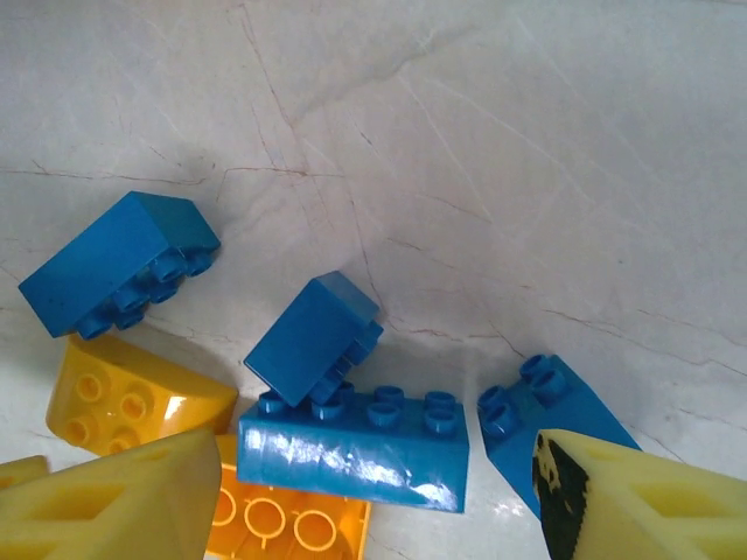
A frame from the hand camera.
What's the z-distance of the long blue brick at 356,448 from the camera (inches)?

I'd estimate 4.9 in.

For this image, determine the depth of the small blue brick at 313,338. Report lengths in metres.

Looks like 0.123 m.

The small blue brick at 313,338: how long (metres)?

About 0.039 m, I think.

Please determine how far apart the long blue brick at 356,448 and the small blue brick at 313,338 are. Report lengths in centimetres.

Around 3.2 cm, point to point.

